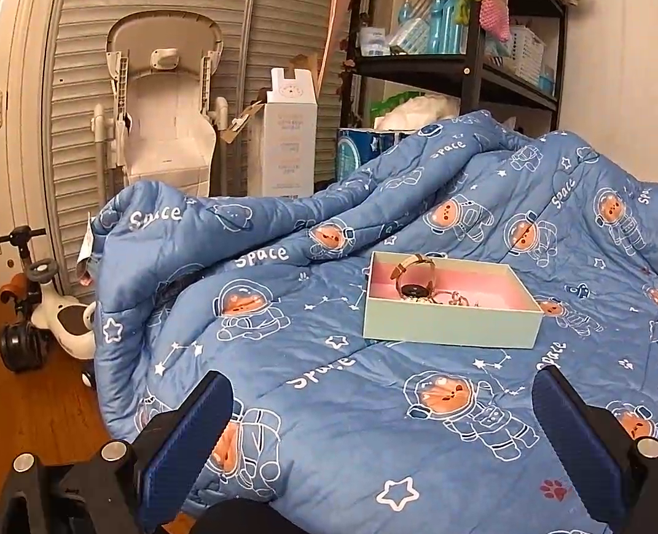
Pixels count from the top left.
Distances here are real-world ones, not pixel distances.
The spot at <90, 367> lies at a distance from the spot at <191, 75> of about 1129 millimeters.
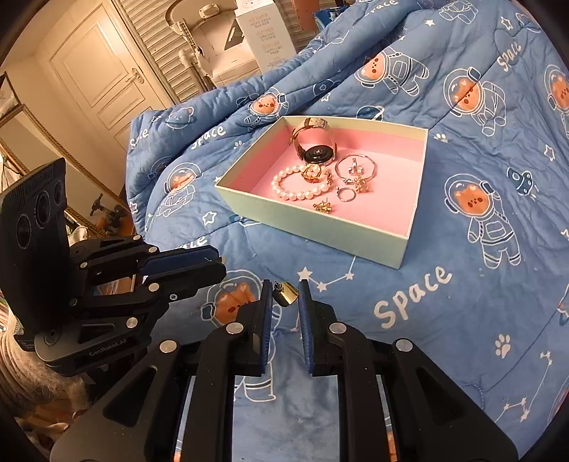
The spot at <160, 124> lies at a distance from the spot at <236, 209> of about 257 millimeters.
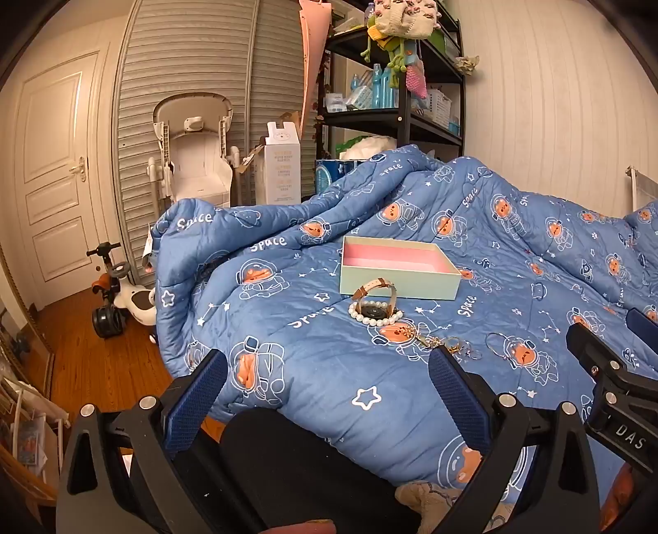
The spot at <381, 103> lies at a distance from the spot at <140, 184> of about 1302 millimeters.
